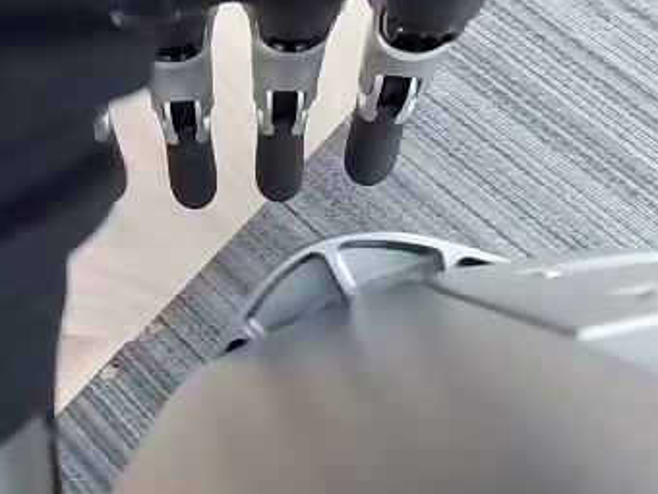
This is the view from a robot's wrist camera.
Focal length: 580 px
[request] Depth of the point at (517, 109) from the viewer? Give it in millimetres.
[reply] 652
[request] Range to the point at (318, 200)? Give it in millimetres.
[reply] 635
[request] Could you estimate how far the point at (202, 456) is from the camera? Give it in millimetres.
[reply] 75
